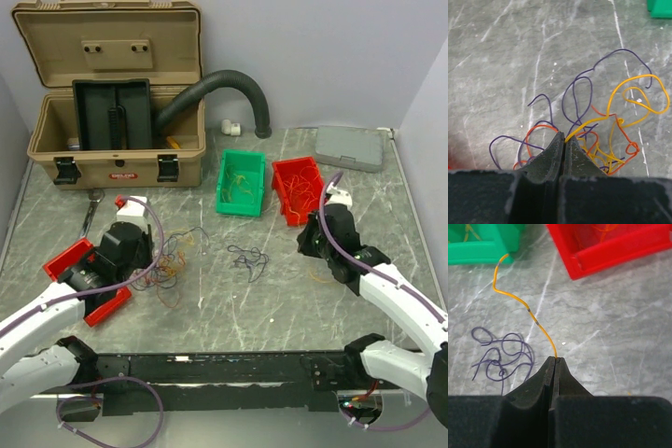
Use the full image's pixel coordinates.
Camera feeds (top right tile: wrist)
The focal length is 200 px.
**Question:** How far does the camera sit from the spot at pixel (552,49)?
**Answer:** 281mm.

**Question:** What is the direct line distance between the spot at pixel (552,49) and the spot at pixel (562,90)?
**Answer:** 60mm.

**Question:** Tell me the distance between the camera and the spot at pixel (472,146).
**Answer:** 257mm.

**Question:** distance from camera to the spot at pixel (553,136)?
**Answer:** 263mm.

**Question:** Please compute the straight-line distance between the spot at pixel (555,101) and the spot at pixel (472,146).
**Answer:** 117mm.

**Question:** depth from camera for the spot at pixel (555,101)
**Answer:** 270mm.

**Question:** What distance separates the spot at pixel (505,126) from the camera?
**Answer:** 263mm.

